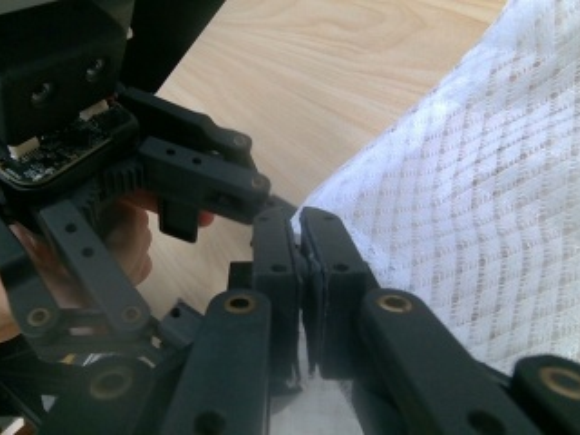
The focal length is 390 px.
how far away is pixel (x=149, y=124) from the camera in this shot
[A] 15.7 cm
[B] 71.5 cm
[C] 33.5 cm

A

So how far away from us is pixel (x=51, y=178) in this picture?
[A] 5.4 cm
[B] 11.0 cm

B

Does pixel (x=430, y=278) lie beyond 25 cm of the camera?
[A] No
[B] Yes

A

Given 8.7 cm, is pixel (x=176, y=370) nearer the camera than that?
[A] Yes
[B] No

A

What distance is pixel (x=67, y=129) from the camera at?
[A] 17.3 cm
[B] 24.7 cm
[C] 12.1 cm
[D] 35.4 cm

C

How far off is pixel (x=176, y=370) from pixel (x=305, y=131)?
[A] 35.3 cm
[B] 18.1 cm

B

